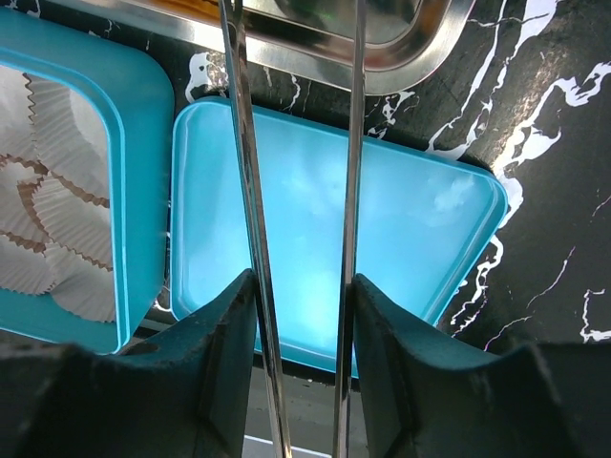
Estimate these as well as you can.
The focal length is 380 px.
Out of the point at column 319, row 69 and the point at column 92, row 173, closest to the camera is the point at column 319, row 69.
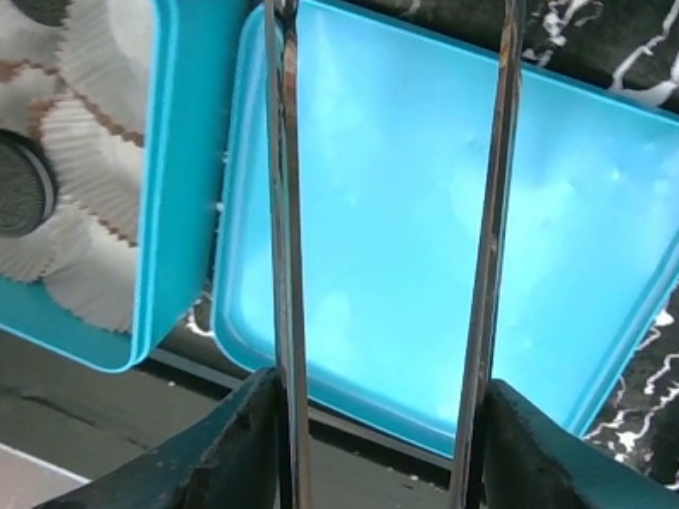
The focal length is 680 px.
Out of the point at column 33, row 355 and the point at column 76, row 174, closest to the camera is the point at column 76, row 174.
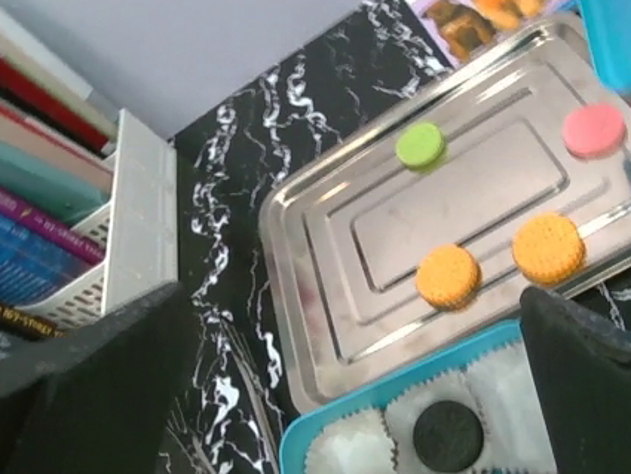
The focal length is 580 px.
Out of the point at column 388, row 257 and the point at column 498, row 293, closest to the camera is the point at column 498, row 293.
